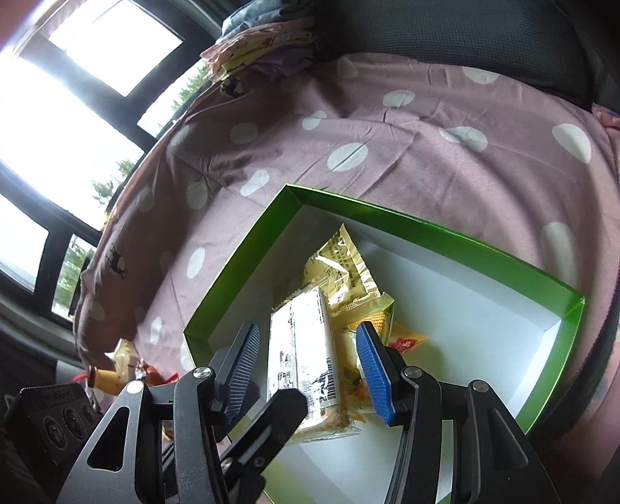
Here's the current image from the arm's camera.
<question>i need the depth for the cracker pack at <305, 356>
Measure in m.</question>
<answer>About 0.134 metres from the camera.</answer>
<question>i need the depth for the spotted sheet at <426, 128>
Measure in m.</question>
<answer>About 0.258 metres from the camera.</answer>
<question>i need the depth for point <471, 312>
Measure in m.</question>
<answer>About 0.149 metres from the camera.</answer>
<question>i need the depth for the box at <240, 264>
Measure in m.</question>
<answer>About 0.245 metres from the camera.</answer>
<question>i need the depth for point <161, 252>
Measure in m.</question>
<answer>About 0.561 metres from the camera.</answer>
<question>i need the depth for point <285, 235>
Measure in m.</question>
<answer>About 0.264 metres from the camera.</answer>
